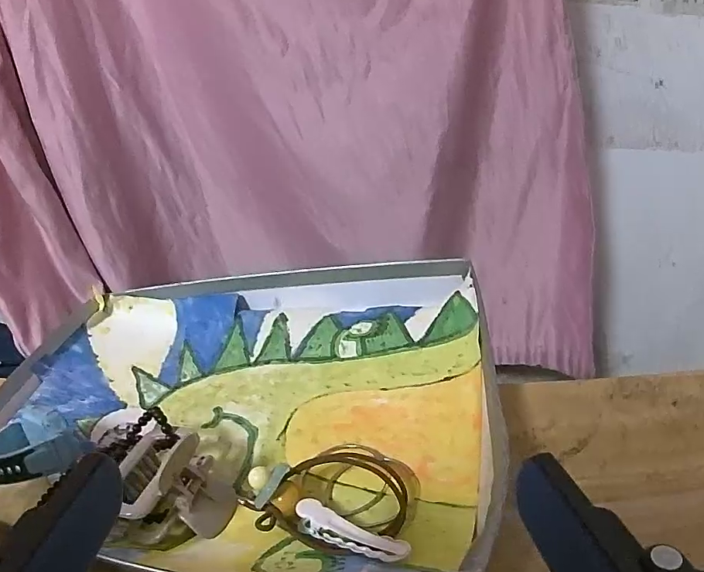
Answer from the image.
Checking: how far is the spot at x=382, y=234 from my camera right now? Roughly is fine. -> 794mm
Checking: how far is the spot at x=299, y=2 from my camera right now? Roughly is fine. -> 629mm
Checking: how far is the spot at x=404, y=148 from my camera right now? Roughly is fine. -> 710mm
